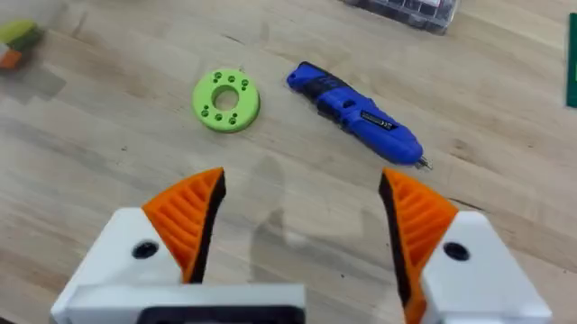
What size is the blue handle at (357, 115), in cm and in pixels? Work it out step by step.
Physical size: about 20.4 cm
Edges: (294, 71), (420, 158)
Size in the image = sqrt((420 - 294)^2 + (158 - 71)^2) = 153 px
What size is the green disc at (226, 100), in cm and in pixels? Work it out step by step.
Physical size: about 9.1 cm
Edges: (192, 100), (259, 100)
Size in the image = 259 - 192 = 67 px
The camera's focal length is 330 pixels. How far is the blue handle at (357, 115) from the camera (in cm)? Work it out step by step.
Depth = focal length * physical size / size in the image = 330 * 20.4 / 153 = 44.0 cm
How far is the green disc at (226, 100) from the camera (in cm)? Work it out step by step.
Depth = focal length * physical size / size in the image = 330 * 9.1 / 67 = 44.8 cm
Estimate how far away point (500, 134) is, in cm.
48.1
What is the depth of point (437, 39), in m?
0.508
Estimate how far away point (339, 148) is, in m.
0.467
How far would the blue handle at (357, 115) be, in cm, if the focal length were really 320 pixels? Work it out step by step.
Depth = focal length * physical size / size in the image = 320 * 20.4 / 153 = 42.7 cm
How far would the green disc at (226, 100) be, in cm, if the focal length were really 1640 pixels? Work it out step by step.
Depth = focal length * physical size / size in the image = 1640 * 9.1 / 67 = 222.7 cm
